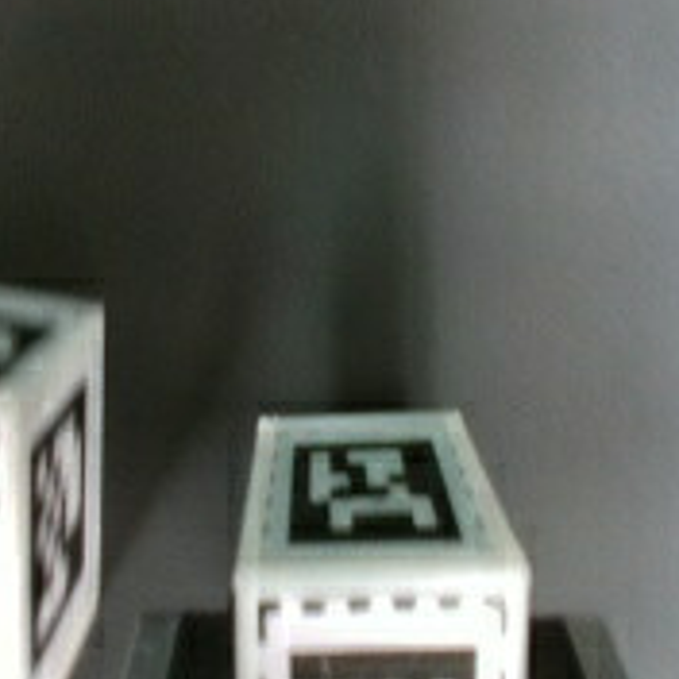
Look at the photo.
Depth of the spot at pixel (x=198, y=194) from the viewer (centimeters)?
The depth is 10.2 cm.
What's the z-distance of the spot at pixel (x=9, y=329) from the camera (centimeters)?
8.8 cm or so.
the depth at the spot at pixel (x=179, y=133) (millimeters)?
Estimated at 101 mm.
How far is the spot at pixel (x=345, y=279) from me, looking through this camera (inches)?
It's 4.2 in away.
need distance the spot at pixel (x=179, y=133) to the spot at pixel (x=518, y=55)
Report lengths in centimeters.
Approximately 5.7 cm.
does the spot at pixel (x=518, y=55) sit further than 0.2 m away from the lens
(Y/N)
N
